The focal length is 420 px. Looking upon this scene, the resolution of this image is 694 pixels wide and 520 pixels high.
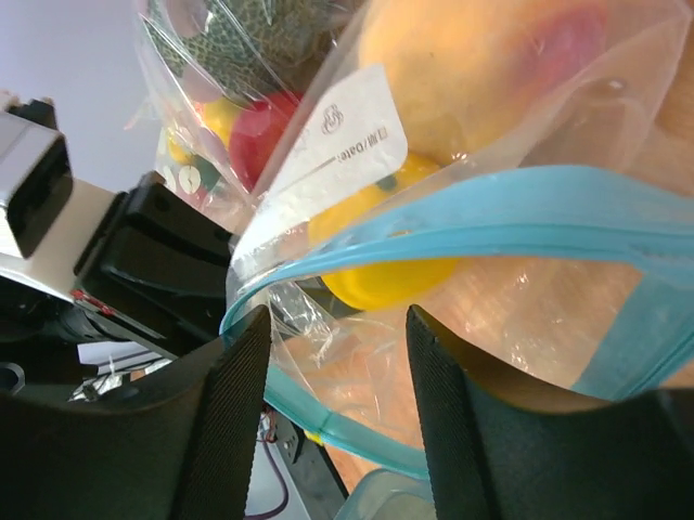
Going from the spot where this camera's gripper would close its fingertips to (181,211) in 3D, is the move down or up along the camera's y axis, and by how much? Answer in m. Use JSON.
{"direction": "up", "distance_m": 0.043}

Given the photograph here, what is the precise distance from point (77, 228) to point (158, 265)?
4.0 cm

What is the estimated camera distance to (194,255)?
207 millimetres

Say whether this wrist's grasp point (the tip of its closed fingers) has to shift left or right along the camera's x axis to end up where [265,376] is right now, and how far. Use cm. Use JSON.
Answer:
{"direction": "left", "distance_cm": 2.5}

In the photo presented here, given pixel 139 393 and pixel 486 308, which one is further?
pixel 486 308

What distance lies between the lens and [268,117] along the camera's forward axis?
0.246 meters

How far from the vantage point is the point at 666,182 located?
0.140m

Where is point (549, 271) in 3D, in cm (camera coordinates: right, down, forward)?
(9.1, 0.6, 18.4)

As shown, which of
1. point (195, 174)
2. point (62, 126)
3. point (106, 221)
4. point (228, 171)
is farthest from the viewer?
point (62, 126)

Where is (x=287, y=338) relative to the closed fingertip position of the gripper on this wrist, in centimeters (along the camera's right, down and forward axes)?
(-2.9, 2.4, 8.5)

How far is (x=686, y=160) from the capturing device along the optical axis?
13.5 cm

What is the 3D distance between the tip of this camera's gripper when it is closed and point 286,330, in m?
0.089

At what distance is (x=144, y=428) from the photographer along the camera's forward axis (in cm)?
5.6

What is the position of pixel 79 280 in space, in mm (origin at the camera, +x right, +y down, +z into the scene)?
(-112, 9, 177)

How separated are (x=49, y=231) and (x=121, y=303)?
0.043m

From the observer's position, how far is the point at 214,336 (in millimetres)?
223

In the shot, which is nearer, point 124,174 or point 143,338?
point 143,338

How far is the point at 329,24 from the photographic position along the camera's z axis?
233 mm

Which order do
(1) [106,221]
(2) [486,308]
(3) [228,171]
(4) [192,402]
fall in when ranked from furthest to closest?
(3) [228,171]
(2) [486,308]
(1) [106,221]
(4) [192,402]

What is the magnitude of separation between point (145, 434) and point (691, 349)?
0.168 metres

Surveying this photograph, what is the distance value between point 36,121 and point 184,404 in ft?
0.486

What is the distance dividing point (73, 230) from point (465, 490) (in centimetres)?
18.8

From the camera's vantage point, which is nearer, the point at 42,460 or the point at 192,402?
the point at 42,460

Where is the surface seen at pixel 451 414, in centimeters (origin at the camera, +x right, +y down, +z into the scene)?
(2.4, 3.4, 9.2)

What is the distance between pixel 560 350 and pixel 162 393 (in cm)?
17.3

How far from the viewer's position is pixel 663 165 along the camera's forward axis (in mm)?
140

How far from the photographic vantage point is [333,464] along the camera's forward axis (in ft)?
1.422
